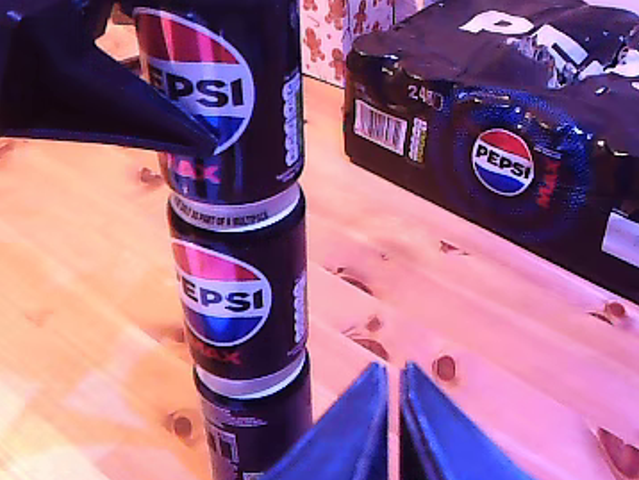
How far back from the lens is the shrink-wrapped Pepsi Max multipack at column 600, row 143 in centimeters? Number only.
58.7
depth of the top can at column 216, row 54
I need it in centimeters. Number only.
30.2
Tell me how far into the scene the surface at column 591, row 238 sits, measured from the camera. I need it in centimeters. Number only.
62.0
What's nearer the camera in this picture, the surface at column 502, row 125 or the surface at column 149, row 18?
surface at column 149, row 18
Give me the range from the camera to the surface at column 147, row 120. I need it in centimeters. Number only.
31.8
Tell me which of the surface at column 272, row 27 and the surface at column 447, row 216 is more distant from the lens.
surface at column 447, row 216
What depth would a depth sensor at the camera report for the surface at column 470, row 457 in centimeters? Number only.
9.6
